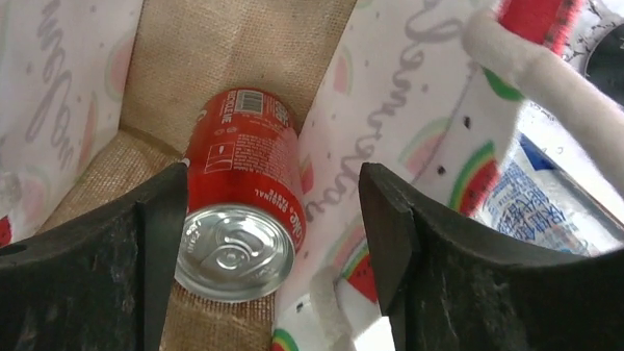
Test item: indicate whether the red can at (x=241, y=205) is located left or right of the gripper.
Left, I think.
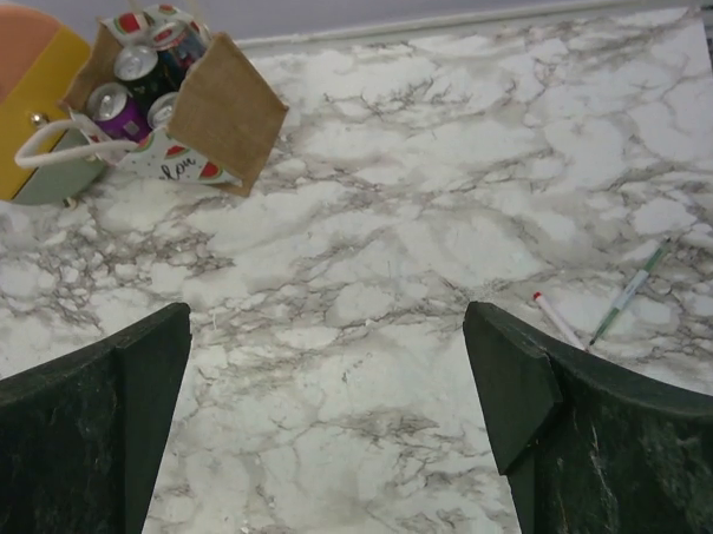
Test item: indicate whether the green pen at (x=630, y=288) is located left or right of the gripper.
Right, I think.
